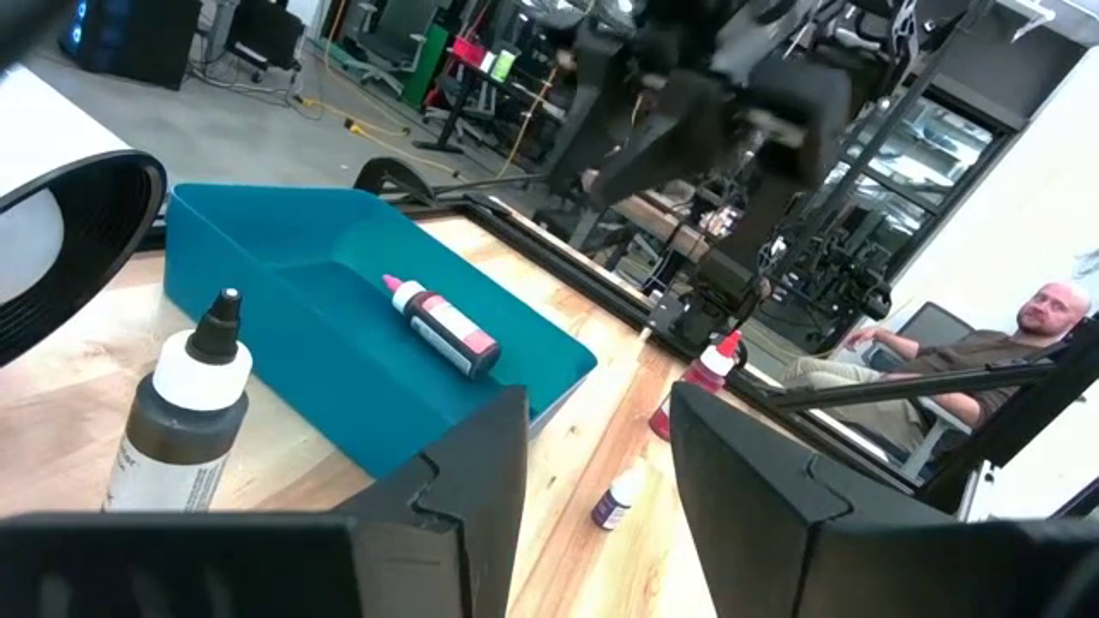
### Using a camera-centered coordinate system with x right, y down, z forward, where is the pink-topped food coloring bottle, in millimeters?
[-85, 9, 433]

